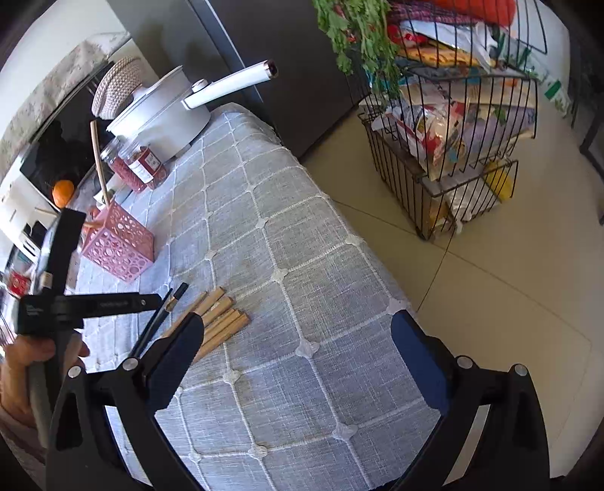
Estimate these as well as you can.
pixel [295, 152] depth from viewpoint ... 71.5 centimetres
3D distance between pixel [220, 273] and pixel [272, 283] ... 6.7 centimetres
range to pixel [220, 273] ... 23.9 centimetres
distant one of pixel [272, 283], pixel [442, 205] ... pixel [442, 205]
